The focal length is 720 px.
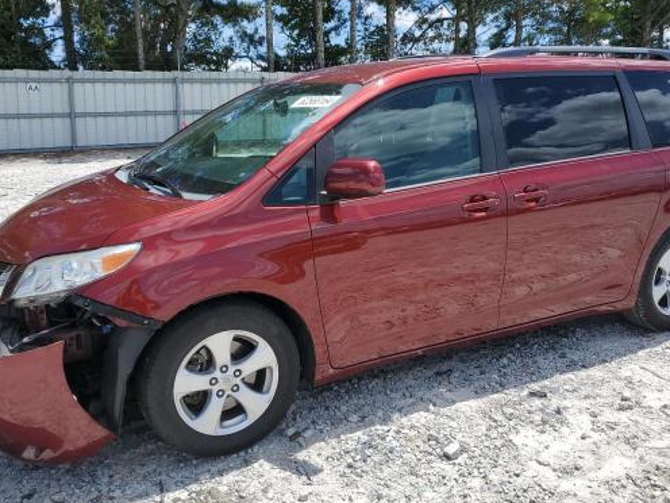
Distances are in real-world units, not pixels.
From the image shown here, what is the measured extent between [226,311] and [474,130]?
5.50ft

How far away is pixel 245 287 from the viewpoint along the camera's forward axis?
312 cm

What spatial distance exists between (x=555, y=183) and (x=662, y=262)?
115 centimetres

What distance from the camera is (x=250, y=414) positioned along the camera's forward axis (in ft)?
10.7

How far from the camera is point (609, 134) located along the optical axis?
171 inches

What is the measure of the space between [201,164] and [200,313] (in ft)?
3.18

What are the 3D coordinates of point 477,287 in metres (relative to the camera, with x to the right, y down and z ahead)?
(0.76, 0.19, 3.82)

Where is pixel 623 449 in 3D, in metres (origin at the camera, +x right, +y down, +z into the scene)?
(1.34, 0.92, 3.32)

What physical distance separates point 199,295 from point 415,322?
1178mm

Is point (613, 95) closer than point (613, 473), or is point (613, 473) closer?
point (613, 473)

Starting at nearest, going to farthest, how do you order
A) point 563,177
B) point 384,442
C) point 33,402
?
point 33,402 → point 384,442 → point 563,177

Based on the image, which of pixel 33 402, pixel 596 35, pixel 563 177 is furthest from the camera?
pixel 596 35

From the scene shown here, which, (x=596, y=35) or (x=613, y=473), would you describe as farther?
(x=596, y=35)

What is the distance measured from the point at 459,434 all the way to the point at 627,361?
148 cm

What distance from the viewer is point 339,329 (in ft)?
11.3

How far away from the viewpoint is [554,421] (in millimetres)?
3592

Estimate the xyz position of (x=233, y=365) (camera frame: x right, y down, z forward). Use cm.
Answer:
(-45, 50, 316)

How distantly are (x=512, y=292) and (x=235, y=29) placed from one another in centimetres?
3316

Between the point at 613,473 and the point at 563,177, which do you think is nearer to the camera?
the point at 613,473

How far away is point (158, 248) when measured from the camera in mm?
2999

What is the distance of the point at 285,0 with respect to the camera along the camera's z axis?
33.7m

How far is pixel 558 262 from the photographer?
13.4 ft

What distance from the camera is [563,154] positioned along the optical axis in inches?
163
